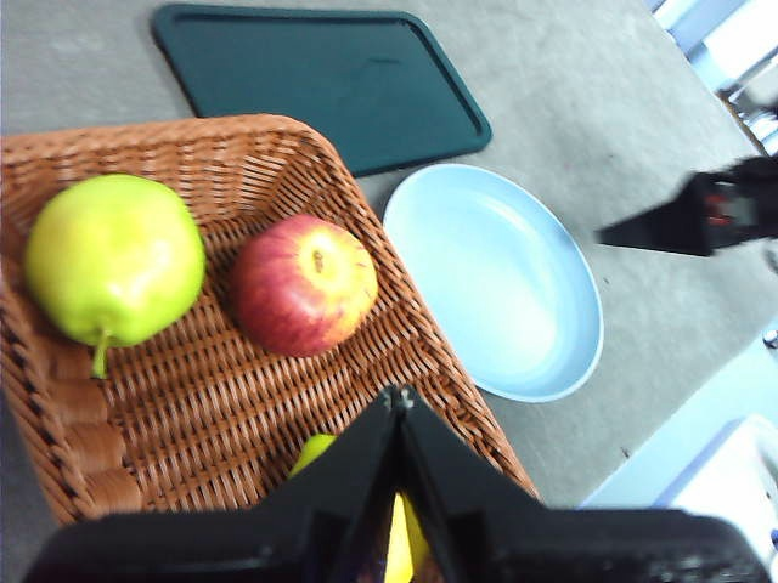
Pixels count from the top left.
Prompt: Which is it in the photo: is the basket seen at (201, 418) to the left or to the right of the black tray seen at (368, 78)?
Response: left

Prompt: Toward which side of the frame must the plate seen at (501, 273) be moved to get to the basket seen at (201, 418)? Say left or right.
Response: left

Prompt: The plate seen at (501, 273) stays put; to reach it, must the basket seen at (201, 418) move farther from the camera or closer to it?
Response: farther

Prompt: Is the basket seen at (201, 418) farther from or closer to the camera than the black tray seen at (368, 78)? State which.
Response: closer

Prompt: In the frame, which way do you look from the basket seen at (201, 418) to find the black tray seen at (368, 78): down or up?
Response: up

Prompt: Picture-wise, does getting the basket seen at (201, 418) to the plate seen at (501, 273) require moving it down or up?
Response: up

